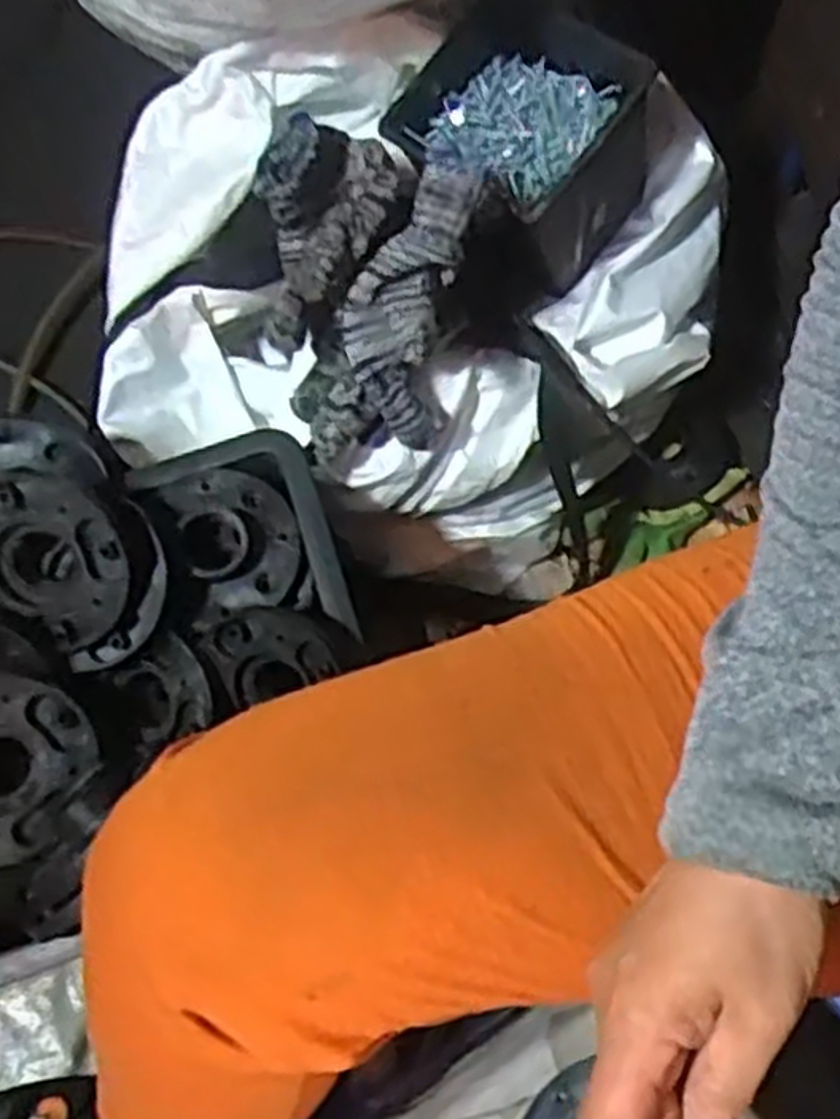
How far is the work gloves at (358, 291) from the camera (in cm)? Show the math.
Edges: (326, 126), (326, 469)
Real span ≈ 20.1 cm
Apparent span = 469 - 126 = 343 px
Focal length ≈ 1100 px
Distance = focal length × real span / apparent span = 1100 × 20.1 / 343 = 64.5 cm
